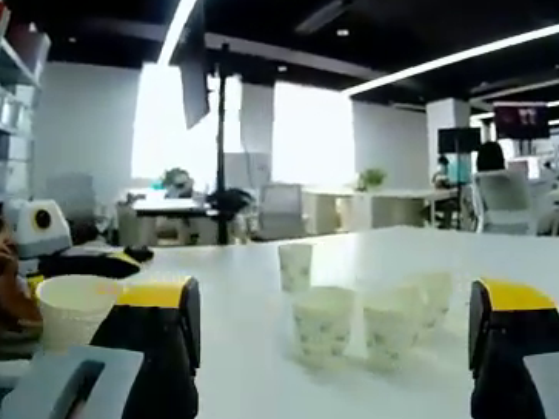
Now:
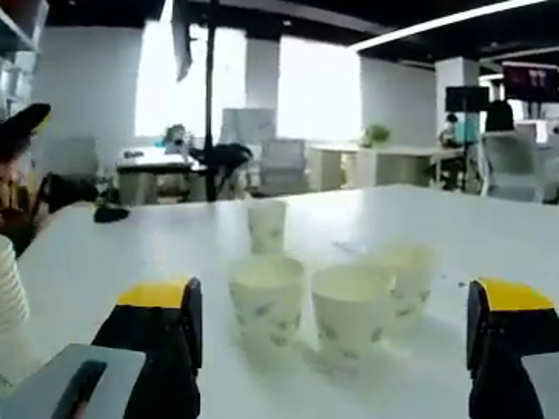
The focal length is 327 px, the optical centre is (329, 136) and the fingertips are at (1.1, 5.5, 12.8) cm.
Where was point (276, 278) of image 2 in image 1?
[308, 305]
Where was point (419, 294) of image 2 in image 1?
[421, 323]
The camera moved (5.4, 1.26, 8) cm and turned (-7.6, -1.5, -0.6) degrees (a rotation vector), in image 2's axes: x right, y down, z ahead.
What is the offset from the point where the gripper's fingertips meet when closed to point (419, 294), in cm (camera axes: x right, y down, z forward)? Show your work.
In image 1: (421, 323)
Lens distortion: too large to triangulate
Depth: about 27.5 cm
Right of the camera: about 8.6 cm
Down from the camera: about 15.0 cm
From the fingertips = (right, down, depth) - fingertips = (8.6, 15.0, 27.5) - (1.1, 5.5, 12.8) = (7.5, 9.5, 14.7) cm
Between the fingers? no
